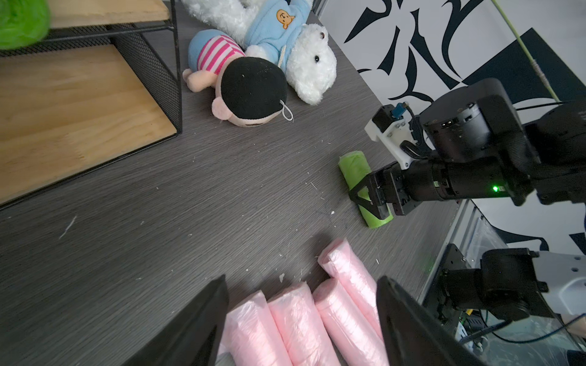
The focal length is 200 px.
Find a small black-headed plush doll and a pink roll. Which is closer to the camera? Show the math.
Small black-headed plush doll: at (249, 81), depth ≈ 28.2 cm
Pink roll: at (296, 315), depth ≈ 23.2 cm
Compare the depths: 23.2 < 28.2
Answer: pink roll
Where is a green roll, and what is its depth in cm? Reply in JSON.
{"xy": [352, 163], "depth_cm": 38.4}
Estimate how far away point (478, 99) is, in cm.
17.7
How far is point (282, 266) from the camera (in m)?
0.291
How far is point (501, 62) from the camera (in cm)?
45.4
